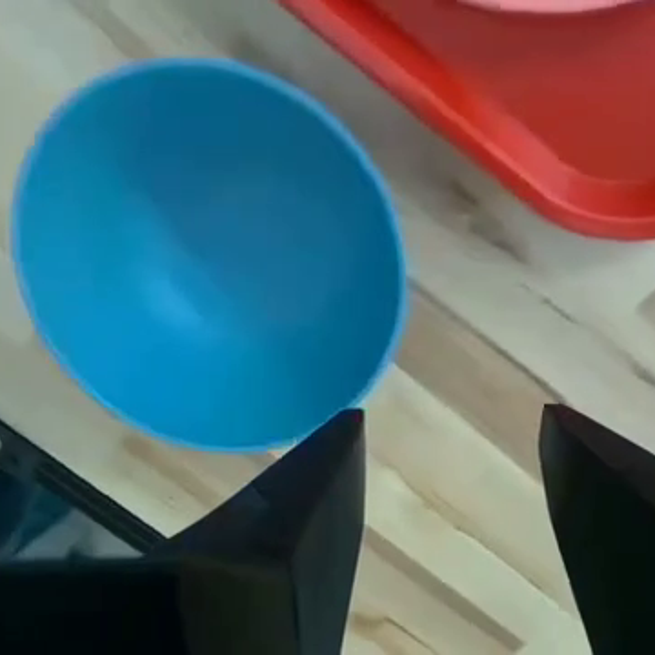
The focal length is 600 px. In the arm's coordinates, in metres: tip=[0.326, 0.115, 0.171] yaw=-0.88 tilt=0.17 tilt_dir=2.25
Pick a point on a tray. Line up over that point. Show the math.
Tray: pixel (632, 110)
Spot straight below the gripper: (482, 236)
Gap right in the image ≈ 0.059 m
Gap up in the image ≈ 0.055 m
Image right, in the arm's axes = (cos(yaw), sin(yaw)) = (cos(-0.88), sin(-0.88)) = (0.637, -0.771)
Image up, in the arm's axes = (-sin(yaw), cos(yaw)) = (0.771, 0.637)
Move = gap right × image right + gap up × image up = 0.059 × (0.637, -0.771) + 0.055 × (0.771, 0.637) = (0.080, -0.010) m
New position = tip + move = (0.326, 0.115) + (0.080, -0.010) = (0.406, 0.105) m
Length of the move = √(0.080² + (-0.010)²) = 0.081 m
Already lined up (within 0.02 m)? 0.081 ≥ 0.02, so no
